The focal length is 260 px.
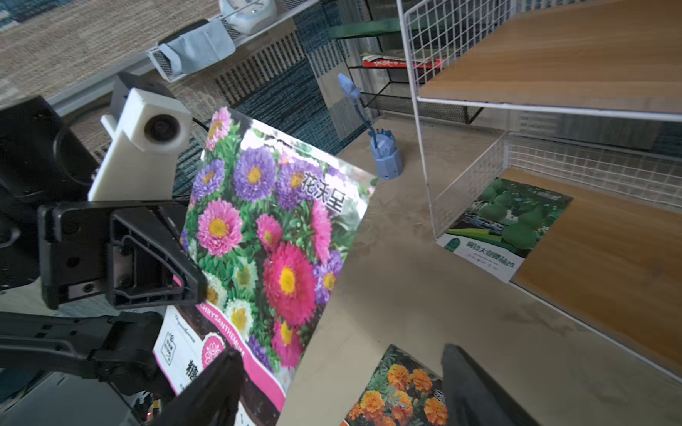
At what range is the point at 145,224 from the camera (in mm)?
166

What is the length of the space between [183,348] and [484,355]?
327mm

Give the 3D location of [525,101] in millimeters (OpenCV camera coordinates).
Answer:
(149, -84, 211)

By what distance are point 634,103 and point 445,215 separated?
27.8 centimetres

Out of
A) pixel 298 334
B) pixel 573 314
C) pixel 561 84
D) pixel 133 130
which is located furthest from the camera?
pixel 573 314

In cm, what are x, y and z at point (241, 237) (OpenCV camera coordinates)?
(-5.4, 1.2, 14.2)

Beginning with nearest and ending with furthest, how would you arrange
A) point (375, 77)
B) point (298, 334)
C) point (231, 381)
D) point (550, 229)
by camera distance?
1. point (231, 381)
2. point (298, 334)
3. point (550, 229)
4. point (375, 77)

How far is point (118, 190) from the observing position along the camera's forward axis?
177 mm

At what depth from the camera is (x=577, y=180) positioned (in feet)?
1.384

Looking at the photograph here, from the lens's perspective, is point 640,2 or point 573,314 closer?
point 640,2

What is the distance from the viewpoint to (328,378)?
36.5 cm

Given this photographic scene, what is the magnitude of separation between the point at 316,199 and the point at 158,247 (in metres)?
0.109

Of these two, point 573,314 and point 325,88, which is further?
point 325,88

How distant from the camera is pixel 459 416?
0.082m

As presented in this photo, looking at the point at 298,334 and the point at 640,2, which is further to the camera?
the point at 640,2

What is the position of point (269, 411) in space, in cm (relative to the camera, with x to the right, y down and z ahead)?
(-3.7, 9.7, 13.6)

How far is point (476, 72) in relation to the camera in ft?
0.880

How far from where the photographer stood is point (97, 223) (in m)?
0.160

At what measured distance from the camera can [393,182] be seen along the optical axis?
0.609m

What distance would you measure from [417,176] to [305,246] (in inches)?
20.20

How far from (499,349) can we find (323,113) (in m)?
0.701

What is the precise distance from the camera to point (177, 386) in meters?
0.170

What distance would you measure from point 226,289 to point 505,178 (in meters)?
0.502
